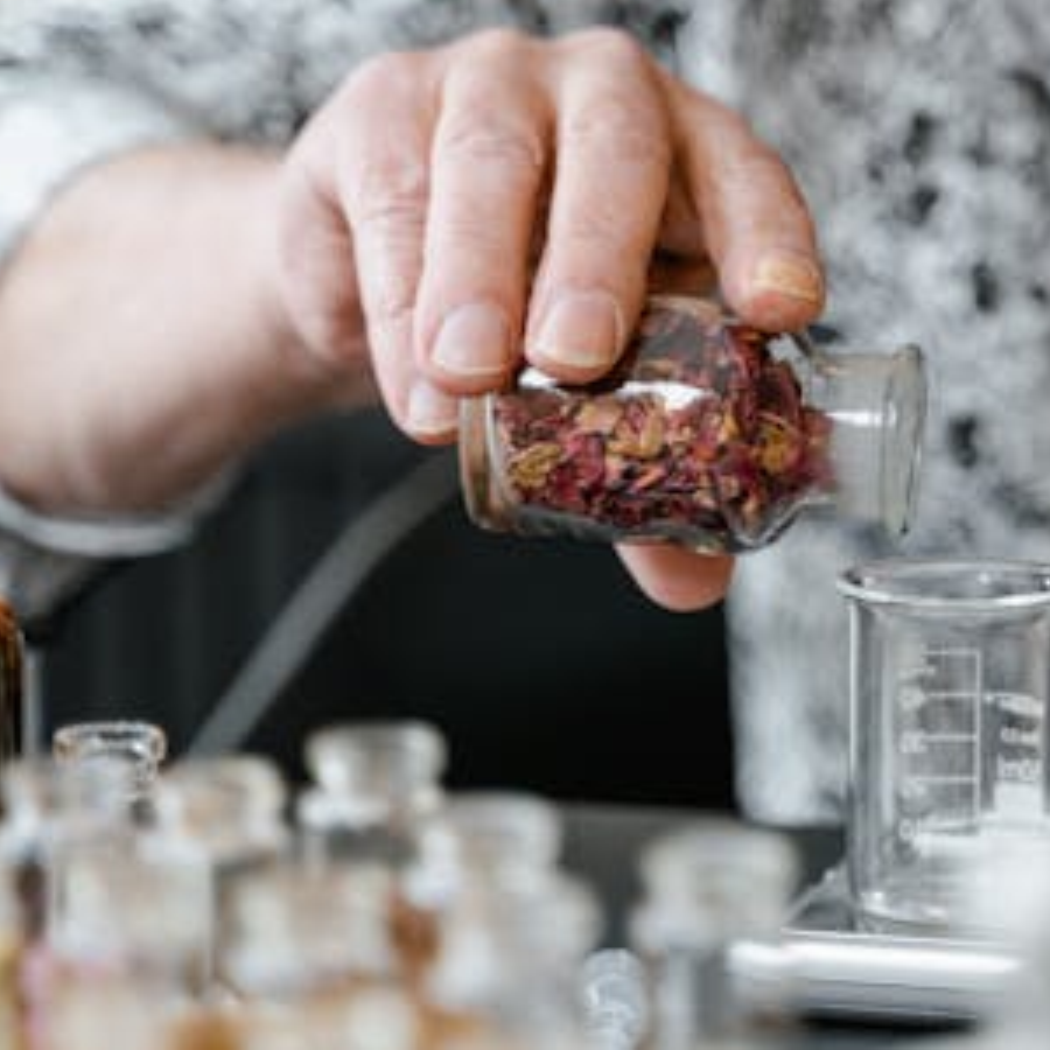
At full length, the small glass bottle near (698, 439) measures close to 8 cm.
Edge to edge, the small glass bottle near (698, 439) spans 4 cm.
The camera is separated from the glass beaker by 79 cm.
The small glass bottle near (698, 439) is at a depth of 76 cm.
